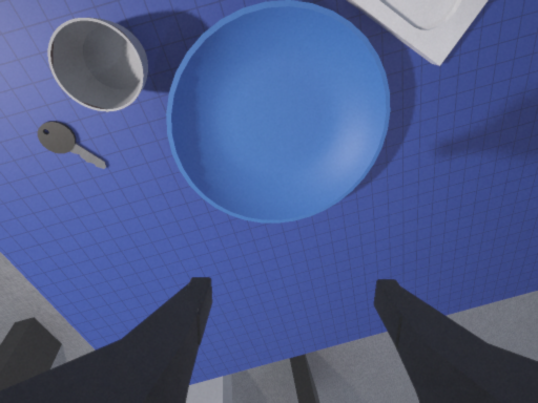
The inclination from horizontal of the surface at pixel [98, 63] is 0°.
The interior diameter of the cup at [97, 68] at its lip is 4 cm.
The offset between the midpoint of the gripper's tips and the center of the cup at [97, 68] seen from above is 11 cm.
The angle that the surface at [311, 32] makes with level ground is 41°.
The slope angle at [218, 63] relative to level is 36°.
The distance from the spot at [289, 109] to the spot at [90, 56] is 13 cm.
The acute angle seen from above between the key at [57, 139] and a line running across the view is 27°.
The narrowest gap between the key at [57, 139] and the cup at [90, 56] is 4 cm.
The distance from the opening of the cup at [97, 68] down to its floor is 3 cm.
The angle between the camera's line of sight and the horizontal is 57°.
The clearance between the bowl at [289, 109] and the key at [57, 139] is 6 cm.
